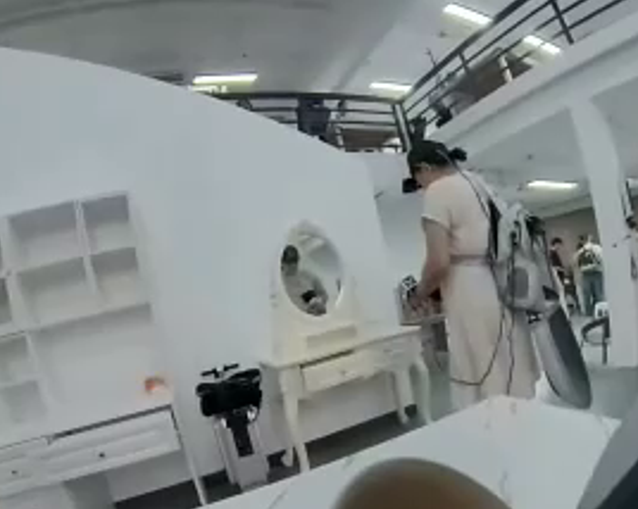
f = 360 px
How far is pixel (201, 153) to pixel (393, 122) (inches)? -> 146
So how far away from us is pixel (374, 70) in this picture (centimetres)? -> 666
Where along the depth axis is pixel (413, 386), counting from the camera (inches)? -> 100
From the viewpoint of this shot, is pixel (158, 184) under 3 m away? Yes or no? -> yes
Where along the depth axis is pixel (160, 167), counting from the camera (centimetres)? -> 223
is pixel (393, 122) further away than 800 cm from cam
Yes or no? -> no
